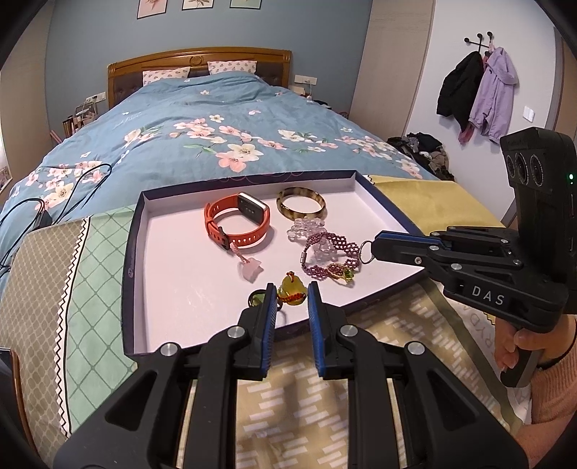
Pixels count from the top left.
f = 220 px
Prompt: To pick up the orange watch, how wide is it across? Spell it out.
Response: Sixty-six millimetres

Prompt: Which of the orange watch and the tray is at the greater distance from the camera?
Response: The orange watch

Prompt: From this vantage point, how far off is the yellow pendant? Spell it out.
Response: One hundred twenty-five millimetres

